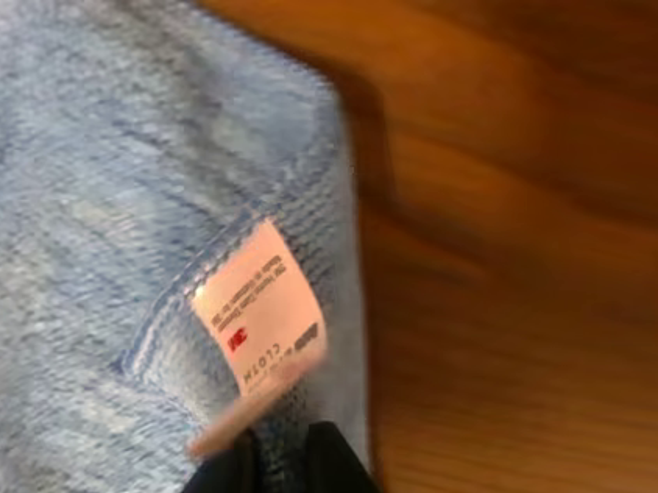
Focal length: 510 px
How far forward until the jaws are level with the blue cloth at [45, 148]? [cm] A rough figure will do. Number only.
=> 4
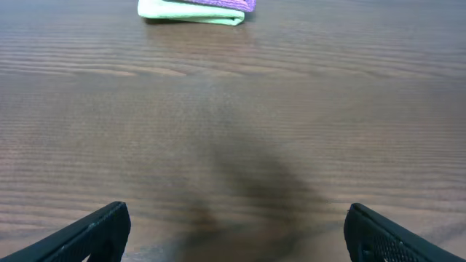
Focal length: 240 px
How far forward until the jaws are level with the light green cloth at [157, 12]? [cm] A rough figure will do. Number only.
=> 32
